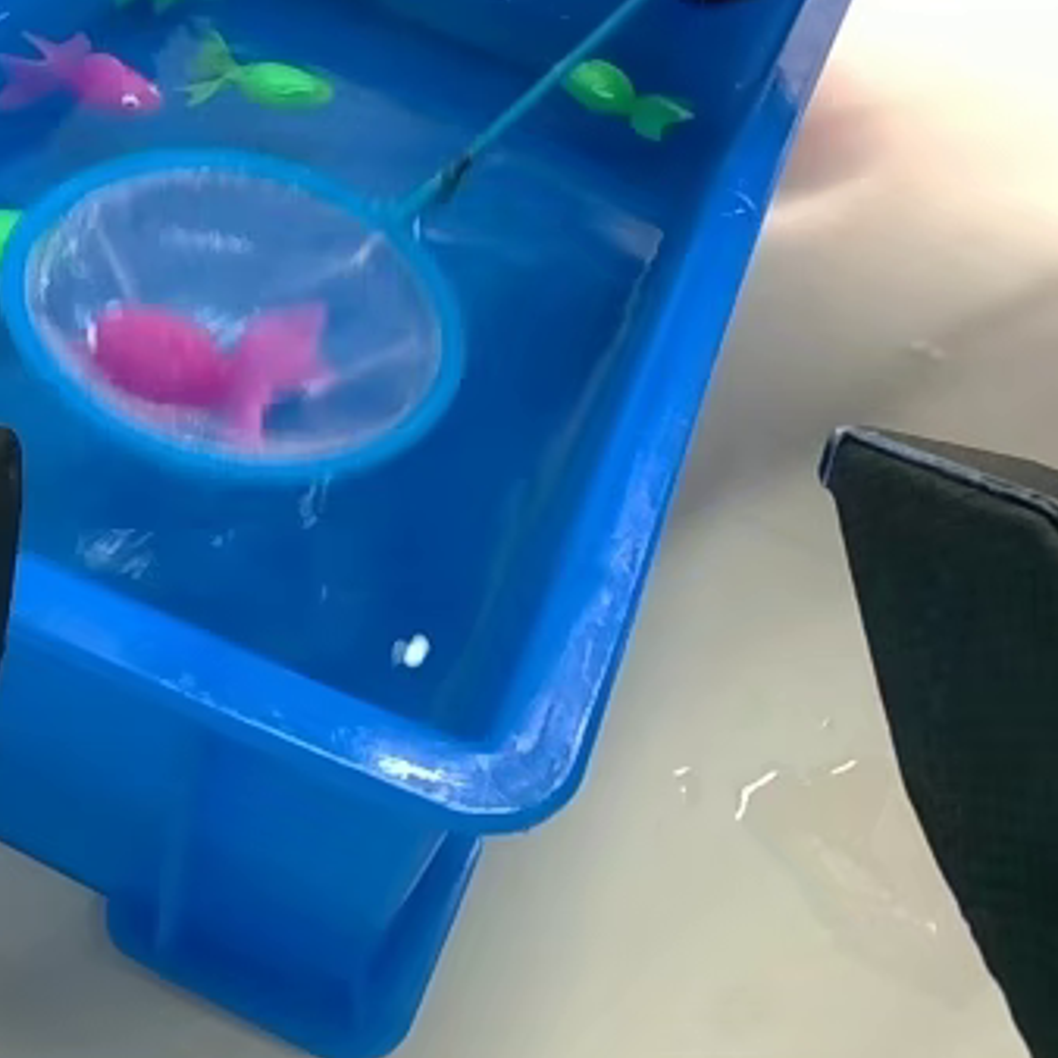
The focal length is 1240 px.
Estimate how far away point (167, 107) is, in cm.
28.8
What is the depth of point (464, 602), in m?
0.20
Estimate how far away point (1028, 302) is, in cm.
34.7
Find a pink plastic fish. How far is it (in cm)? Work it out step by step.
Location: (98, 76)
Opposite edges: (8, 72), (143, 76)
Size in pixels = sqrt((143 - 8)^2 + (76 - 72)^2) = 135 px
True size: about 3.1 cm
Depth = focal length * true size / size in pixels = 1240 * 3.1 / 135 = 28.5 cm
